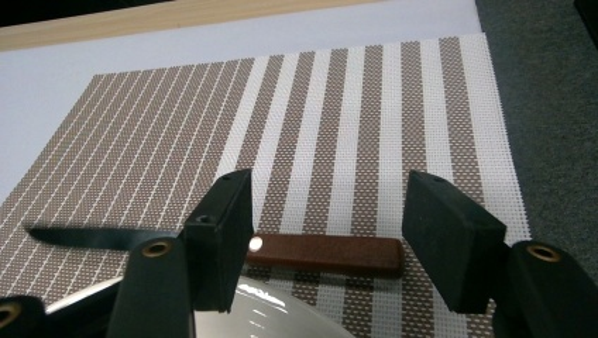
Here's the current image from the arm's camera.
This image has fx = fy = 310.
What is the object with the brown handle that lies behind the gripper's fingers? A knife
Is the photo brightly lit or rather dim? Rather dim
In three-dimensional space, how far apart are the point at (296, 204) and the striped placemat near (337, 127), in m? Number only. 0.051
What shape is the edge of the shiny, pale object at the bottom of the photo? Its edge is curved, like part of a circle.
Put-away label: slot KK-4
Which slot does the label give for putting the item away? KK-4
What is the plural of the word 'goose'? Geese
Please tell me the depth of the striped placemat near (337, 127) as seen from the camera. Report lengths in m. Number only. 0.173
